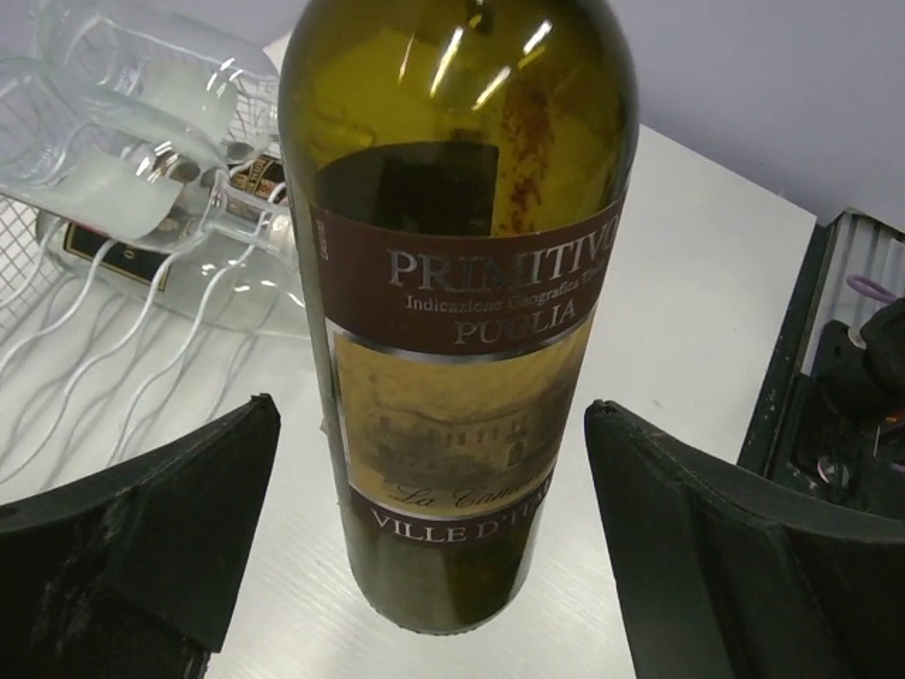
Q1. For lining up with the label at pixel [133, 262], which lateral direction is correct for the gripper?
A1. Left.

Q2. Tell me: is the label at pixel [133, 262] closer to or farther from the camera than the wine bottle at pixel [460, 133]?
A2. Farther.

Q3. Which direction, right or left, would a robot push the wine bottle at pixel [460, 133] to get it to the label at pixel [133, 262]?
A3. Left.

